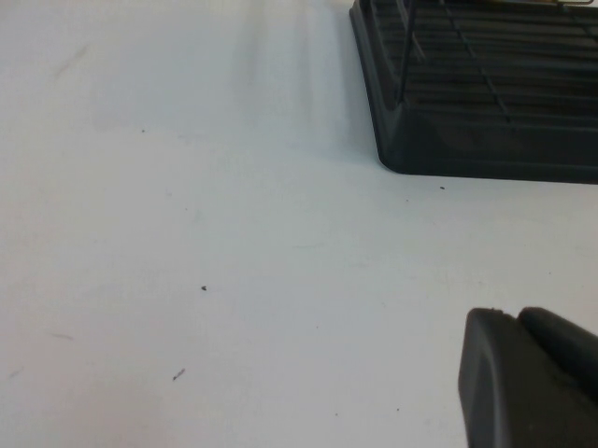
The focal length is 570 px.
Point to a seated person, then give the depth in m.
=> I don't see a seated person.
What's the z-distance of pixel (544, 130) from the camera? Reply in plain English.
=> Around 0.352 m.
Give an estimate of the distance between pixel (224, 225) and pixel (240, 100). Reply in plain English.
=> My estimate is 0.143 m.
